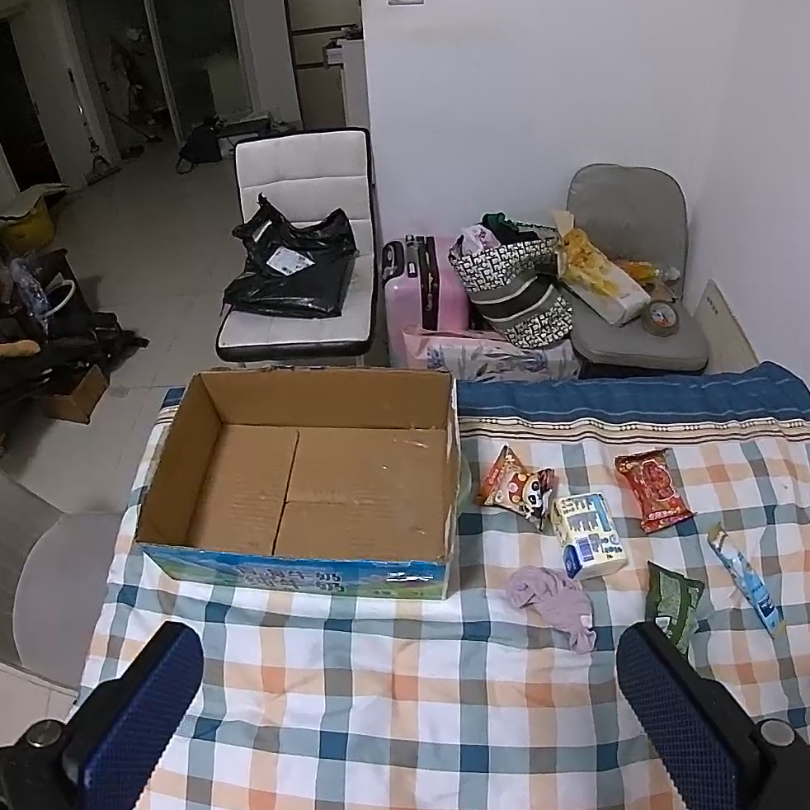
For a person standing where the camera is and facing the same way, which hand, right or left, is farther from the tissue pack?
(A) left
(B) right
(A) left
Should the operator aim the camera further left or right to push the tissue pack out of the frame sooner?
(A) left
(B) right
(A) left
